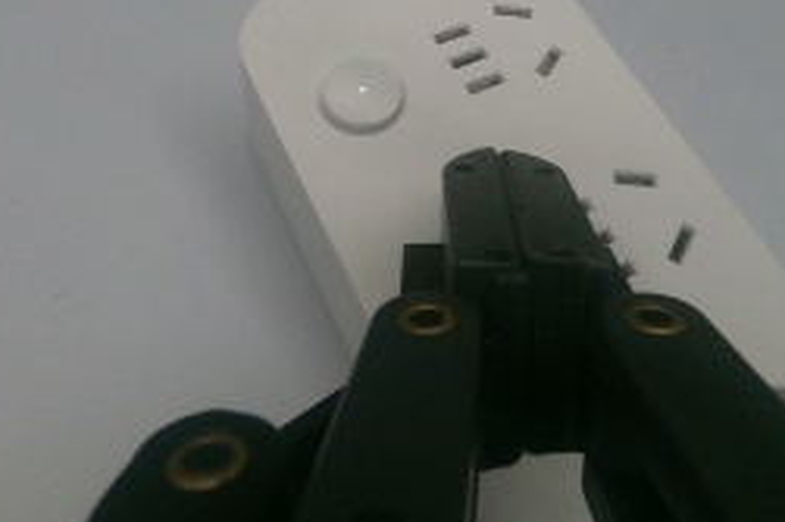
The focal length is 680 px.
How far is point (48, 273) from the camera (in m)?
0.13
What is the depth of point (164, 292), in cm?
13.5
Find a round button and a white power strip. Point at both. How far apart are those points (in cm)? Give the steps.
Round button: pixel (364, 92), depth ~ 12.2 cm
White power strip: pixel (511, 123), depth ~ 12.4 cm
Offset in the image plane ~ 2.7 cm
Depth offset = 12.4 - 12.2 = 0.2 cm
Straight-line distance = sqrt(offset in the image plane**2 + depth offset**2) = sqrt(2.7**2 + 0.2**2) = 2.7 cm
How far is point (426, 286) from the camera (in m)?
0.08
